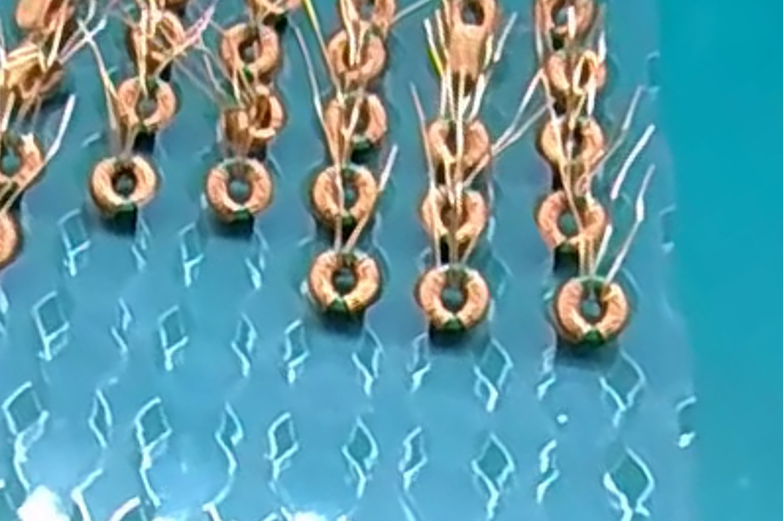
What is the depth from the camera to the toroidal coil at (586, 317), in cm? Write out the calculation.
Edge pixels: (551, 311), (631, 311)
True size parallel to the image plane: about 2.4 cm
Size in pixels = 631 - 551 = 80 px
Focal length: about 1210 px
Depth = focal length * true size / size in pixels = 1210 * 2.4 / 80 = 36.3 cm
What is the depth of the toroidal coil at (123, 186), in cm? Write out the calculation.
Edge pixels: (88, 185), (157, 185)
True size parallel to the image plane: about 2.3 cm
Size in pixels = 157 - 88 = 69 px
Depth = focal length * true size / size in pixels = 1210 * 2.3 / 69 = 40.3 cm
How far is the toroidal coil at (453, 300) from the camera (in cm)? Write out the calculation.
Edge pixels: (415, 298), (491, 298)
True size parallel to the image plane: about 2.3 cm
Size in pixels = 491 - 415 = 76 px
Depth = focal length * true size / size in pixels = 1210 * 2.3 / 76 = 36.6 cm
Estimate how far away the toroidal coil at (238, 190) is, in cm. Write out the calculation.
Edge pixels: (237, 156), (237, 224)
True size parallel to the image plane: about 2.2 cm
Size in pixels = 224 - 156 = 68 px
Depth = focal length * true size / size in pixels = 1210 * 2.2 / 68 = 39.1 cm
